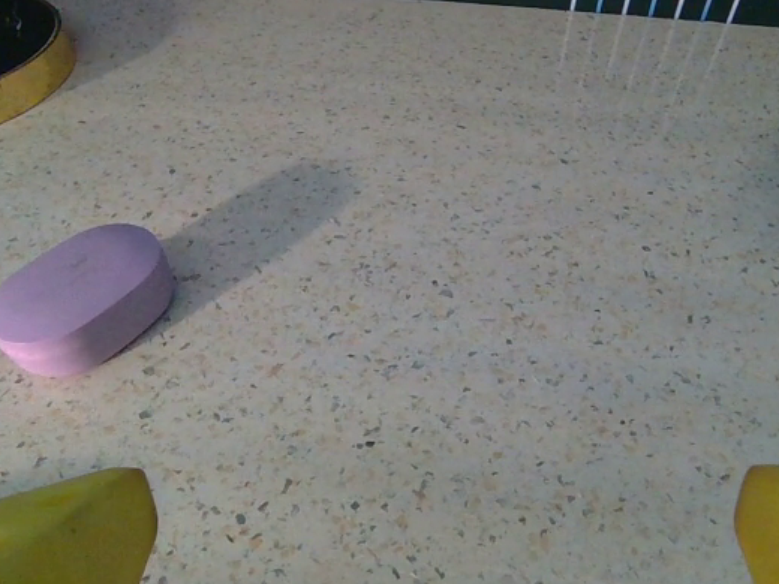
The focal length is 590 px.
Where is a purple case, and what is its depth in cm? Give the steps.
Location: (81, 301)
Edge pixels: (50, 251), (118, 353)
Span in the image = √((118 - 50)² + (353 - 251)²) = 123 px
True span ≈ 4.3 cm
Distance = focal length · true span / span in the image = 590 · 4.3 / 123 = 20.6 cm
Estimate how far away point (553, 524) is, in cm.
17.1
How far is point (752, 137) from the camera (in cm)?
31.3
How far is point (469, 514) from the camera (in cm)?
17.2
